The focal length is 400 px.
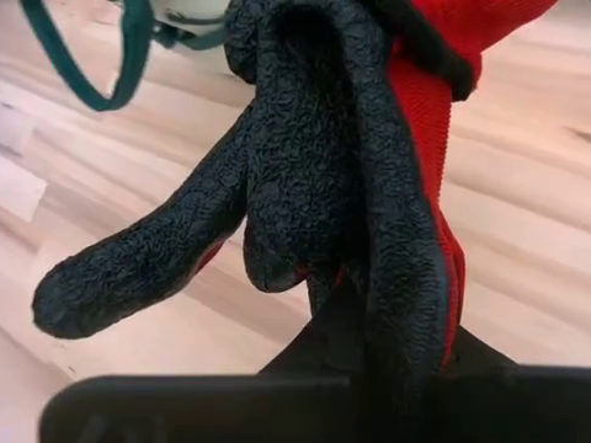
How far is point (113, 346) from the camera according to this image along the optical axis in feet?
1.060

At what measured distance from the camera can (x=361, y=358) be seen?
0.204 feet

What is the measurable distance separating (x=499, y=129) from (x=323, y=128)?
0.193 m

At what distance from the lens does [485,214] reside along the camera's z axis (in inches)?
8.98

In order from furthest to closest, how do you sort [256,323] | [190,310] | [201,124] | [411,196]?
[201,124] → [190,310] → [256,323] → [411,196]

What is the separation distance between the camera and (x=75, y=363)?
33.6cm

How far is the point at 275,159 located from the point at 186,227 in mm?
24

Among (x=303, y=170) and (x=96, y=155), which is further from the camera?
(x=96, y=155)

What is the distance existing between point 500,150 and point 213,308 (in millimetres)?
220

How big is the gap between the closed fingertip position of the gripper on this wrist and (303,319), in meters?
0.163

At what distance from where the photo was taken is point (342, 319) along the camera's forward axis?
0.076m

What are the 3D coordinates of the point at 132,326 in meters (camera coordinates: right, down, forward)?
(-0.125, 0.082, 0.319)

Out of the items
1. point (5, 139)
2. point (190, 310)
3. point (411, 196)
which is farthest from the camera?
point (5, 139)

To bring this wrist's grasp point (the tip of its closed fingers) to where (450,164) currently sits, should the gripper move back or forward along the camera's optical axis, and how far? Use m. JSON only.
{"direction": "forward", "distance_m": 0.134}

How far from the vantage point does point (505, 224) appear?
223mm

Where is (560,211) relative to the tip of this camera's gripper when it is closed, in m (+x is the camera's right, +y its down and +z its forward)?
(0.130, -0.025, 0.104)

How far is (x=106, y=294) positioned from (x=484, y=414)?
0.072m

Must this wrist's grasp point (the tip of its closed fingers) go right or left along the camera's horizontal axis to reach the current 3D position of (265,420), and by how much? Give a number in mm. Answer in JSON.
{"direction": "left", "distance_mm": 22}

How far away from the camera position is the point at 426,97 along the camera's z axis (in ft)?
0.299

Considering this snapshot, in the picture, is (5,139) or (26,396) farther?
(5,139)

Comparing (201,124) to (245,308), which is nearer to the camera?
(245,308)

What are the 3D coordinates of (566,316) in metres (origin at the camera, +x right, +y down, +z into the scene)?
(0.147, 0.052, 0.202)

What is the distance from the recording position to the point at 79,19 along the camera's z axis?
0.410m

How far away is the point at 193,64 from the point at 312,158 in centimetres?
29.4

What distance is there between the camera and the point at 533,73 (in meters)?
0.230

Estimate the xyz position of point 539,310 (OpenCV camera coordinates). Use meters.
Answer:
(0.135, 0.049, 0.208)

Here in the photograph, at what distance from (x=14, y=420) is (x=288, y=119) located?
1.319 ft
